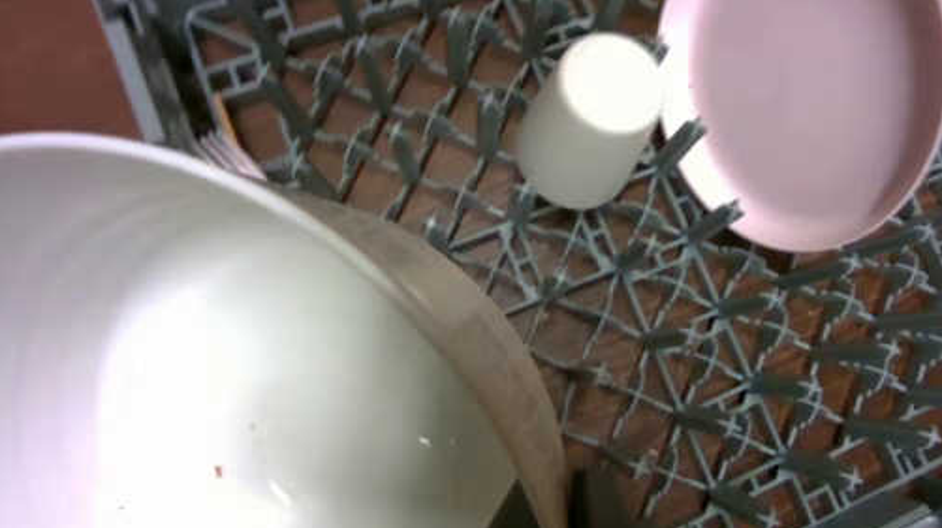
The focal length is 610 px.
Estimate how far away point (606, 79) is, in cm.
30.7
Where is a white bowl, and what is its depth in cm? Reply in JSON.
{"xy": [192, 388], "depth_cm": 12.8}
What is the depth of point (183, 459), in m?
0.13
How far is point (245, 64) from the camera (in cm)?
39.0
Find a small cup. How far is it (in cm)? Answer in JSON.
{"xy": [596, 117], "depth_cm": 30.5}
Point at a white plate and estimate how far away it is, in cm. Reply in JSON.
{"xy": [813, 79], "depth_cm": 32.9}
